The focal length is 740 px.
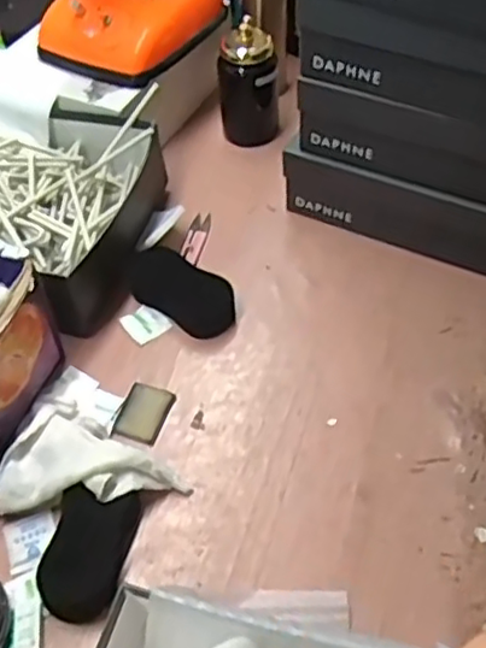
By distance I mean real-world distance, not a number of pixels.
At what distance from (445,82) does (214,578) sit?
489mm

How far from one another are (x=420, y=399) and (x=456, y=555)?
0.527ft

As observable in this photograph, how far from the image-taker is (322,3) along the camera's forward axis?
681mm

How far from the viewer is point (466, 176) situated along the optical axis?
74.8 centimetres

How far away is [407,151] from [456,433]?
28.9cm

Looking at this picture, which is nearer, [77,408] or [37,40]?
[77,408]

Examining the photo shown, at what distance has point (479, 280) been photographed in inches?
32.51

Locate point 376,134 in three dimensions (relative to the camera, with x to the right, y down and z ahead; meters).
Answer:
(0.140, -0.198, 0.766)

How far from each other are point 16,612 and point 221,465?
211mm

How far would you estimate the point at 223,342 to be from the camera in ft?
2.591

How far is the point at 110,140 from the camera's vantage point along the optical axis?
896 mm

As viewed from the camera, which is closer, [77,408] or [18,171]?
[77,408]

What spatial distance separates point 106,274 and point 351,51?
34.7 centimetres

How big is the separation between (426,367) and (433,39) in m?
0.319

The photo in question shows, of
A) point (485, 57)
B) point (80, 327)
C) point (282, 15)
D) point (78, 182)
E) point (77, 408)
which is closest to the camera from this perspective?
point (485, 57)

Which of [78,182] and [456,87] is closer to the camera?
[456,87]

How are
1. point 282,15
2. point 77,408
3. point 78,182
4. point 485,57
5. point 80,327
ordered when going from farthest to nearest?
point 282,15 > point 78,182 > point 80,327 > point 77,408 > point 485,57

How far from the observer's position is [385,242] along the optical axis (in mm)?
862

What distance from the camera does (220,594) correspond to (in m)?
0.625

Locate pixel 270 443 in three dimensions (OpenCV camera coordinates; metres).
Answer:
(0.026, 0.113, 0.709)

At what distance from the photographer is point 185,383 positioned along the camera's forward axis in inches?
29.82

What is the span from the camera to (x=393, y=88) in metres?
0.716

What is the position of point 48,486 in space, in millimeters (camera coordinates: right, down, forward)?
(-171, 143, 661)
